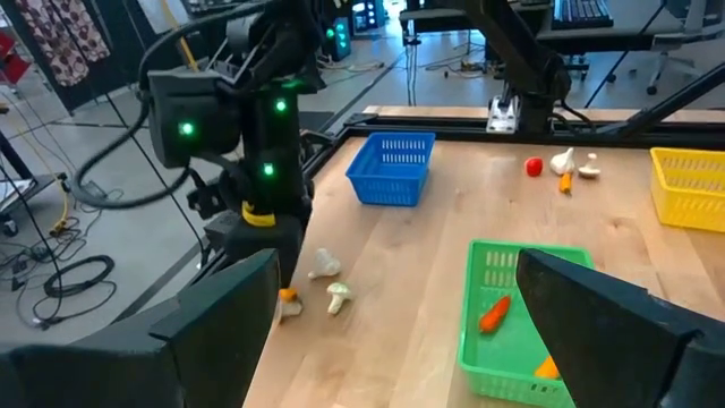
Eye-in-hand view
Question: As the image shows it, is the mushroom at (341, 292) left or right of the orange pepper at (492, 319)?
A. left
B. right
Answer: A

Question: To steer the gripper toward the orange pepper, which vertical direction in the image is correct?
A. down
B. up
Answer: A

